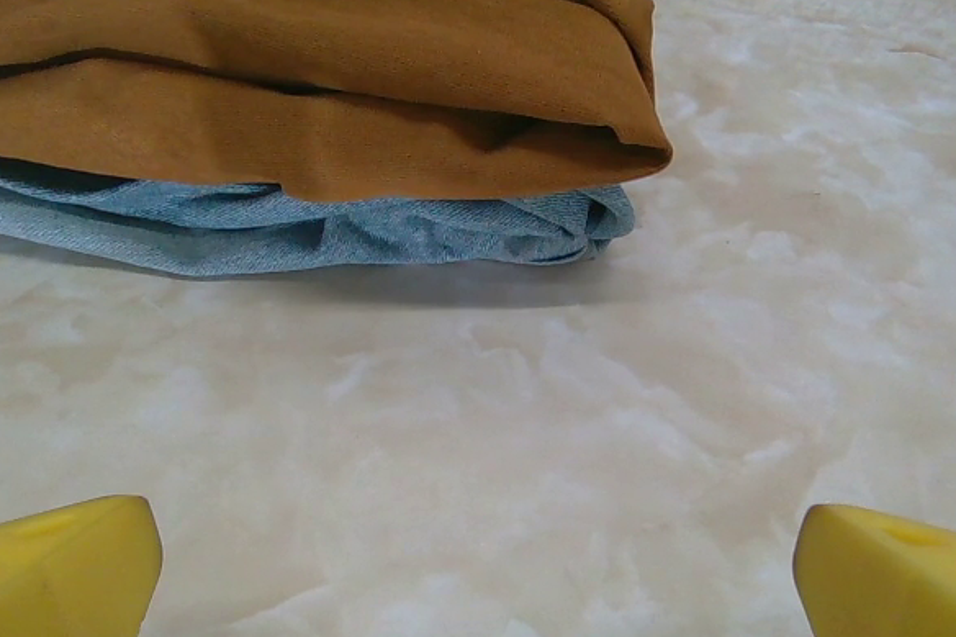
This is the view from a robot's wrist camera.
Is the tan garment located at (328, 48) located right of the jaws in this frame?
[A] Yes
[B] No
B
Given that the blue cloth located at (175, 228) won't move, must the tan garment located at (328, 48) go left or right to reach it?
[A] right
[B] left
B
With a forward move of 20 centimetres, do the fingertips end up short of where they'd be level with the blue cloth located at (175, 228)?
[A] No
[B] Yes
A
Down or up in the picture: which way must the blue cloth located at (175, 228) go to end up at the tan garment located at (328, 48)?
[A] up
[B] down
A
